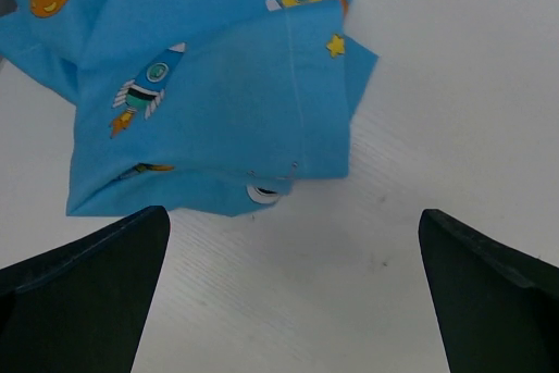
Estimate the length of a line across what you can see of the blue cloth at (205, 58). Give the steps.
Actual span ≈ 24.2 cm
Edge pixels: (8, 58), (375, 58)
Span in pixels = 375 − 8 = 367 px
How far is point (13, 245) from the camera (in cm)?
28.8
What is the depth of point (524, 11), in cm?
29.1
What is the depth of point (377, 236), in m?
0.293
